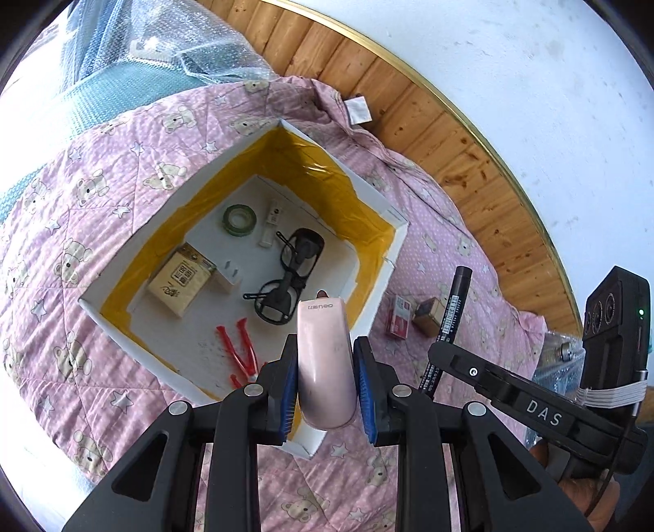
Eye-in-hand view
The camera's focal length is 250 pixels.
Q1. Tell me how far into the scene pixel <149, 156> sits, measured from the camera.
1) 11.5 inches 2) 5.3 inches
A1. 1

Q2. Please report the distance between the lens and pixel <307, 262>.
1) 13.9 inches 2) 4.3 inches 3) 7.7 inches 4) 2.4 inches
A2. 1

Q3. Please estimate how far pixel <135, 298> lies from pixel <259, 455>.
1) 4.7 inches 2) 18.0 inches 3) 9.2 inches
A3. 3

